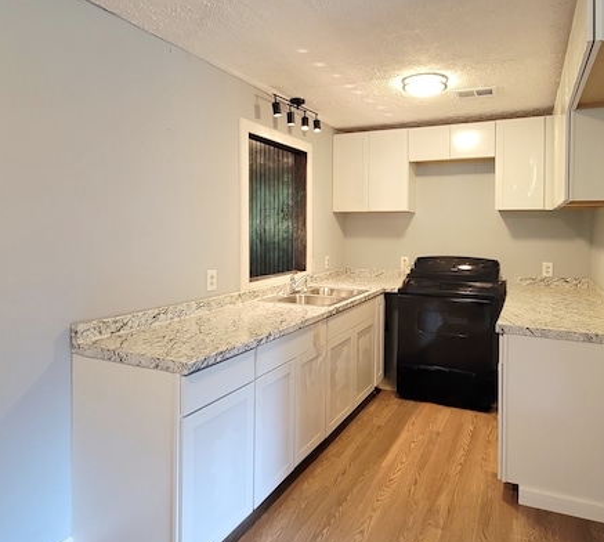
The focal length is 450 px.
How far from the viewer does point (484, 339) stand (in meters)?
3.19

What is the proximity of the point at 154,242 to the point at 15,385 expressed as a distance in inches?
31.0

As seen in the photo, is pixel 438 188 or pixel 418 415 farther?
pixel 438 188

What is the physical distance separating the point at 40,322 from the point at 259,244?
158 cm

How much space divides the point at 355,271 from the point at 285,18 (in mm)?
2737

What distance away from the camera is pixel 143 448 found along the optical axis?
5.46 ft

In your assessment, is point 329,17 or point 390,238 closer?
point 329,17

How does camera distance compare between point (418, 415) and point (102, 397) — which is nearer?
point (102, 397)

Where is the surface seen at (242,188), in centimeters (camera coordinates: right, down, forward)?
(-36, -51, 270)

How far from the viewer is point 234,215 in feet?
8.75

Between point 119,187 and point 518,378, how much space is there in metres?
2.00

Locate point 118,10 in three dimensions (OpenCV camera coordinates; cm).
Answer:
(-77, -109, 179)

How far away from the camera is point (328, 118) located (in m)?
3.58

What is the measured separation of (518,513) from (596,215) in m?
2.19

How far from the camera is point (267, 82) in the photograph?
8.81 ft

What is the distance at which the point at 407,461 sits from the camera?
103 inches

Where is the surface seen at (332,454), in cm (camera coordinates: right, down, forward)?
(18, 103, 269)

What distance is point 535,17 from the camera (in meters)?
1.79

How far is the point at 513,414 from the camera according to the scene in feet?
7.18

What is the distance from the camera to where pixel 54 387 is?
69.3 inches

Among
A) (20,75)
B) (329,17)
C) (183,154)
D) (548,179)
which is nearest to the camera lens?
(20,75)

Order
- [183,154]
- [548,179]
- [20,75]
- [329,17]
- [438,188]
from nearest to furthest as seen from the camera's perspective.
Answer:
[20,75]
[329,17]
[183,154]
[548,179]
[438,188]

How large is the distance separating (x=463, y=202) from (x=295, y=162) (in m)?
1.50
